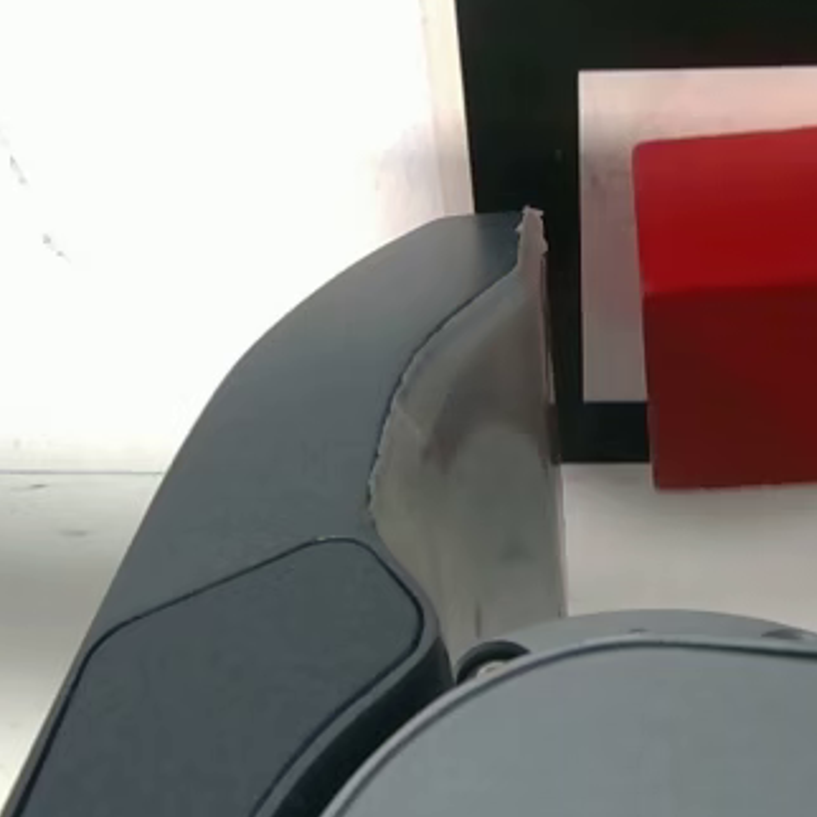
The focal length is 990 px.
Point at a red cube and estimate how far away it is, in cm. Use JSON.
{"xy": [795, 267], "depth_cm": 13.2}
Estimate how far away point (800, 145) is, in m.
0.153
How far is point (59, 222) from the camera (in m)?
0.174
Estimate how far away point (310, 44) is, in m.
0.152
